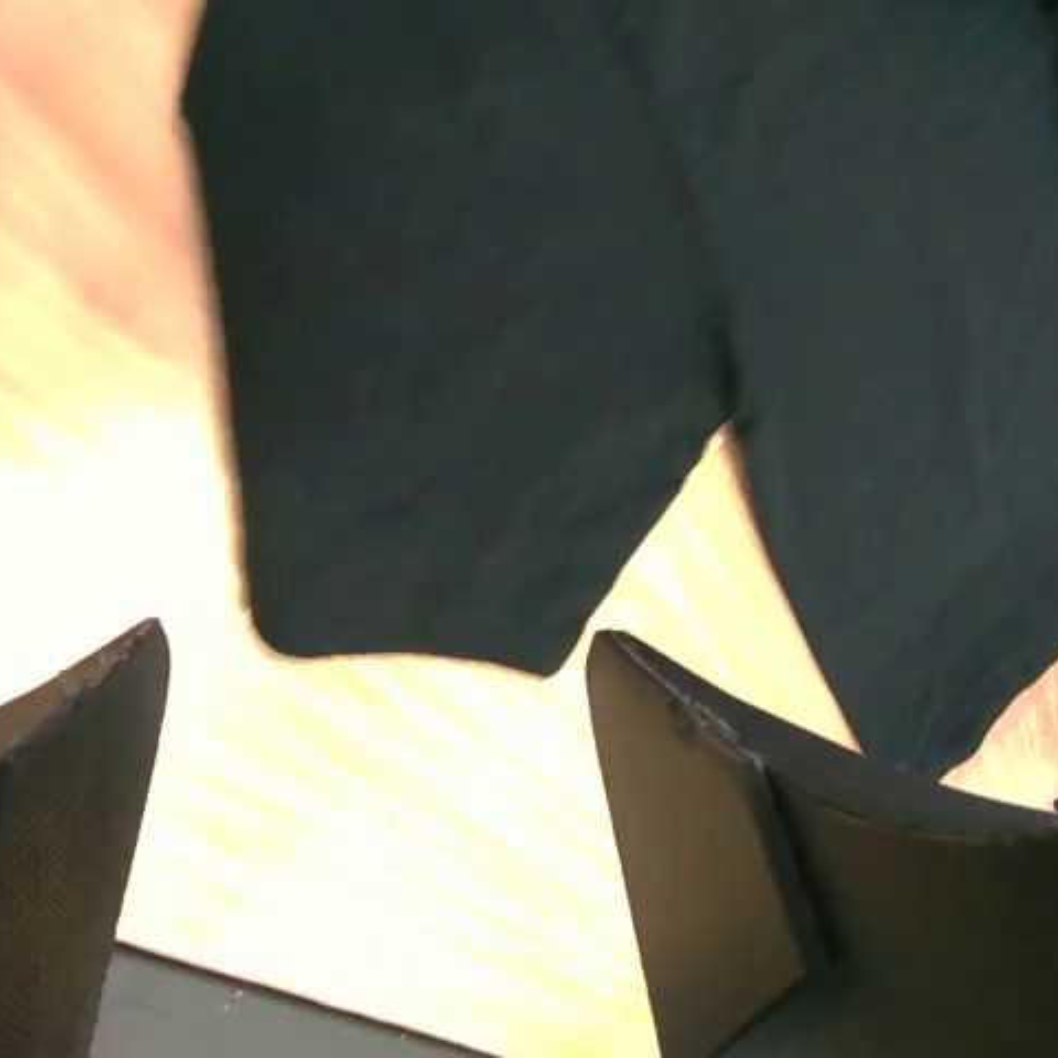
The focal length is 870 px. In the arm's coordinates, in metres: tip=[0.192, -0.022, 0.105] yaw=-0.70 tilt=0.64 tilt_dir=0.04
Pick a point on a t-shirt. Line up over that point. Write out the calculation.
T-shirt: at (536, 241)
Going straight down, the gripper lands at: (206, 456)
Offset right in the image ≈ 0.100 m
Offset up in the image ≈ 0.048 m
Image right, in the arm's axes = (cos(yaw), sin(yaw)) = (cos(-0.70), sin(-0.70)) = (0.765, -0.644)
Image up, in the arm's axes = (-sin(yaw), cos(yaw)) = (0.644, 0.765)
Move = offset right · image right + offset up · image up = 0.100 · (0.765, -0.644) + 0.048 · (0.644, 0.765) = (0.107, -0.028) m
Target = tip + move = (0.192, -0.022) + (0.107, -0.028) = (0.299, -0.050) m
Length of the move = √(0.107² + (-0.028)²) = 0.111 m
Lined up to begin with (within 0.02 m)? 0.111 ≥ 0.02, so no
